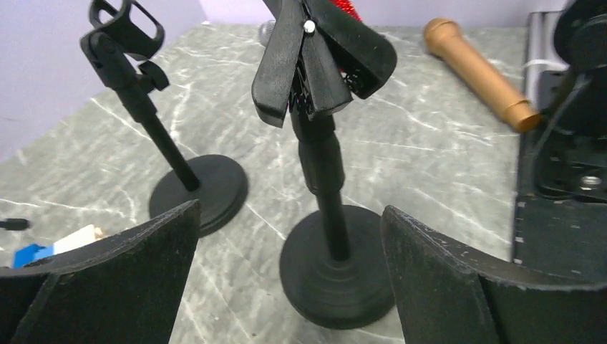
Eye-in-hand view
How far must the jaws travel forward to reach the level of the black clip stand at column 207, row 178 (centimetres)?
13.6
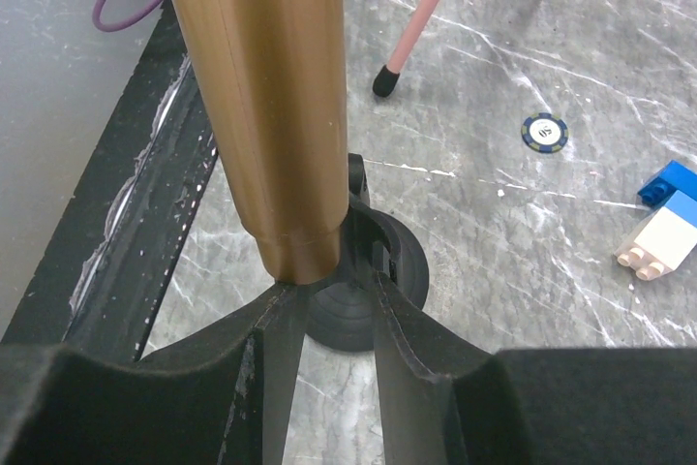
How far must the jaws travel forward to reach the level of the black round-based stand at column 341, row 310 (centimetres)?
7.4
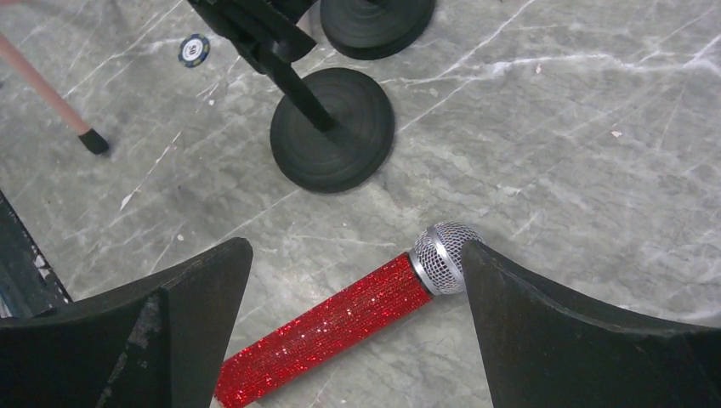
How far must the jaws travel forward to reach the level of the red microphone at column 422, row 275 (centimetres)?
4.0
